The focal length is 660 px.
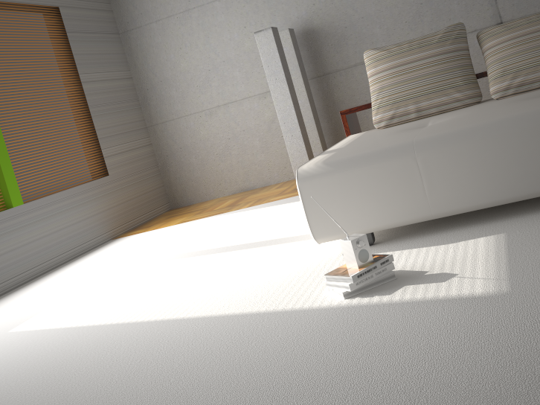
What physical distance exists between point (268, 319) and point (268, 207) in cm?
332

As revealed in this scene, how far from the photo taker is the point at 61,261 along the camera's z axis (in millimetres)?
6460

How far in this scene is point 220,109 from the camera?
799 centimetres

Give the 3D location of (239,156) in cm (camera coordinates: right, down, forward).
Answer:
(-38, -56, 805)

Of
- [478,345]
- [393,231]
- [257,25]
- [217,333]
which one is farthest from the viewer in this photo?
[257,25]

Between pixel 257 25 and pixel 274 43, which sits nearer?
pixel 274 43

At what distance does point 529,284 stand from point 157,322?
186 cm

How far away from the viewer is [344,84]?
7425 millimetres

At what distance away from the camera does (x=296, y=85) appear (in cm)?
724

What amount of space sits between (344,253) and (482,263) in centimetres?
60

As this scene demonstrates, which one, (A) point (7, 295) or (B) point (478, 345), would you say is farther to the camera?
(A) point (7, 295)

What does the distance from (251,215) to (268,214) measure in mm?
244

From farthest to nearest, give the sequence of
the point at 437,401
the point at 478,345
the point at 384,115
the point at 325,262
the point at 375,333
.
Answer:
the point at 384,115, the point at 325,262, the point at 375,333, the point at 478,345, the point at 437,401

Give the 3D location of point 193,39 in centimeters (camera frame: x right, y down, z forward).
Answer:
(-93, -198, 790)

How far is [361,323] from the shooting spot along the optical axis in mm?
2557

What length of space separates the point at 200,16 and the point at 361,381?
21.2 feet

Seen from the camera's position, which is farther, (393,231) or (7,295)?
(7,295)

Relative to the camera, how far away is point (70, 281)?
541cm

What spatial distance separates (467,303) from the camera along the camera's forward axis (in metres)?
2.42

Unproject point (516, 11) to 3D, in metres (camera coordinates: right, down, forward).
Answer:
(2.60, -2.01, 6.65)

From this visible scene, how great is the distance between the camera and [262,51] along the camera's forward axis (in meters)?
6.67

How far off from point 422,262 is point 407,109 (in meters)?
1.79

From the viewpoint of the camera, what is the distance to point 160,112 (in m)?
8.26
